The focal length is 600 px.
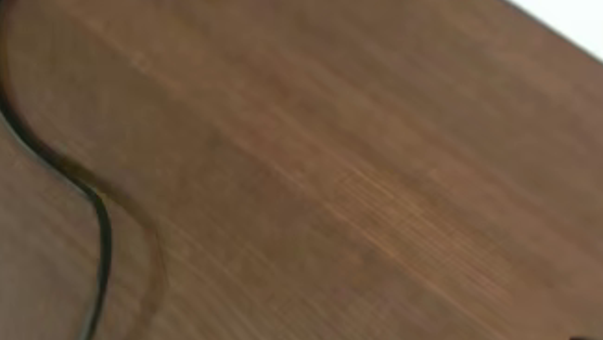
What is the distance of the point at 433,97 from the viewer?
320 millimetres

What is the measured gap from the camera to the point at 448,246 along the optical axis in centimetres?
30.3

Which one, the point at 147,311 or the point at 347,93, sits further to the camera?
the point at 347,93

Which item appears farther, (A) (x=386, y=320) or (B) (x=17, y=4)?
(B) (x=17, y=4)

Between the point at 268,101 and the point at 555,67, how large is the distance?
0.153 m

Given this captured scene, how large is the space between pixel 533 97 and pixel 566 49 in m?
0.033

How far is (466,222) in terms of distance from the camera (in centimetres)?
30.6

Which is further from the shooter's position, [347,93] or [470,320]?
[347,93]

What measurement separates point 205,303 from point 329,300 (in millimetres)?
61

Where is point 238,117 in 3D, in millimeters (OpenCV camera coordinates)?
(-34, -28, 317)

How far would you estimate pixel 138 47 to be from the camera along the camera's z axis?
1.070 feet

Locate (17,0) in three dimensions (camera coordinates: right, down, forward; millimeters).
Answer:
(-163, -97, 332)

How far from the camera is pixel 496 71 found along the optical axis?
0.323 metres

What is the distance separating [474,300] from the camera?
0.977 ft

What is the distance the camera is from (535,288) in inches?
11.77

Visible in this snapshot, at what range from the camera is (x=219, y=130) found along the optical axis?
0.316 meters

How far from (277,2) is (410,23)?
7.4 centimetres

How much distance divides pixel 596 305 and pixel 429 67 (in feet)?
0.466

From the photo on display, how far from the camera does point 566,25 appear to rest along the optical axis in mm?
314

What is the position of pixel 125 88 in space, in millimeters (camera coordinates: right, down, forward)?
(-96, -45, 321)

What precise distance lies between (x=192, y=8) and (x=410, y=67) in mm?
125
